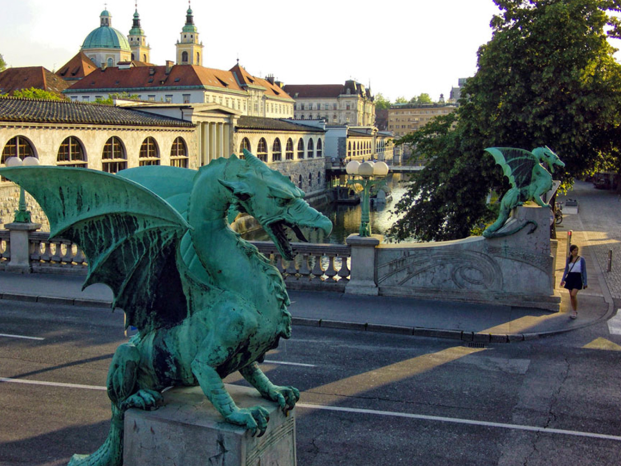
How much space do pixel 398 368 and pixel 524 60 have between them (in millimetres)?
17705

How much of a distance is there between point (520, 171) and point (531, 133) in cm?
1064

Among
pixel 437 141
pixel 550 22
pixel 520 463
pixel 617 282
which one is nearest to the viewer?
pixel 520 463

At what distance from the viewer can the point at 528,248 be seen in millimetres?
15038

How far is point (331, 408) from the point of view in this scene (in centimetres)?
921

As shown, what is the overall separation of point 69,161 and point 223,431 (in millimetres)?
35678

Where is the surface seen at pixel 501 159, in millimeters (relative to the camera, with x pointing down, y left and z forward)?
(-1705, -4408, 15817)

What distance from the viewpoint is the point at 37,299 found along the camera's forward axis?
1545 centimetres

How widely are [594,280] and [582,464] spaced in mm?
14284

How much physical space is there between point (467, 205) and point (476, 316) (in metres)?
12.6

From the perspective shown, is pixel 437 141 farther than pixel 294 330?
Yes

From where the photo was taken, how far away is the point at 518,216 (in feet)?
49.3

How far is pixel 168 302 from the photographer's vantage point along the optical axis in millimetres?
4488

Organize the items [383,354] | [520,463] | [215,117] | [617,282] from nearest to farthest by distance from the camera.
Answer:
[520,463], [383,354], [617,282], [215,117]

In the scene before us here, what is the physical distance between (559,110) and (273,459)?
76.0 feet

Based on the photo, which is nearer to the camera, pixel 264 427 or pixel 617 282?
pixel 264 427

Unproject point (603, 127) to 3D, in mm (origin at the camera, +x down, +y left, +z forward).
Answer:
(-3871, -10750, 25271)

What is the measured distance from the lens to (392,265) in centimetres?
1578

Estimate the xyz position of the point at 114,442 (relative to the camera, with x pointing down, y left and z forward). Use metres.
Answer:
(1.45, 1.36, 4.62)

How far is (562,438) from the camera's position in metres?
8.49

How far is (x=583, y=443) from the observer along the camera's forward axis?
27.5 feet

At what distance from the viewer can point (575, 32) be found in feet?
79.9

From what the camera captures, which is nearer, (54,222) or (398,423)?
(54,222)
